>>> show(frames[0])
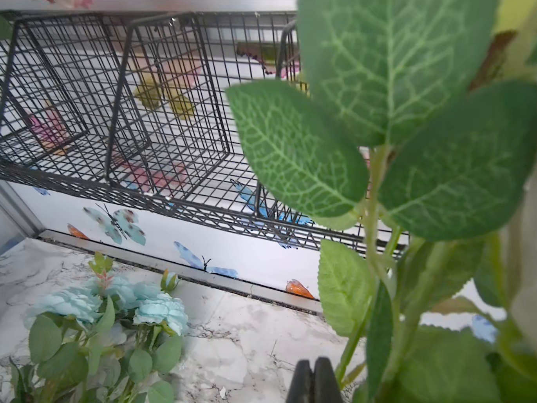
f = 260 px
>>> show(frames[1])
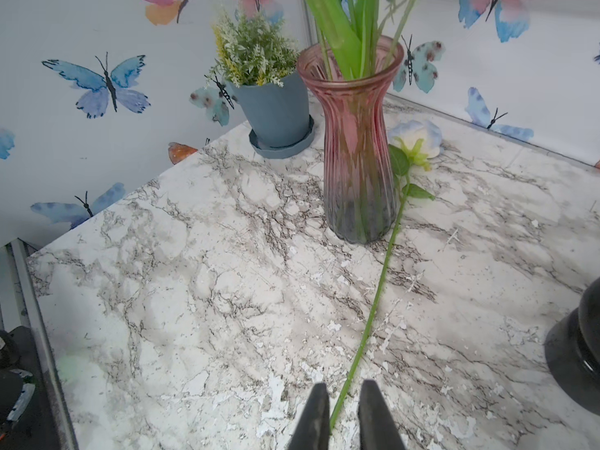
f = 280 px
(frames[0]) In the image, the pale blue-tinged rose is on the left.
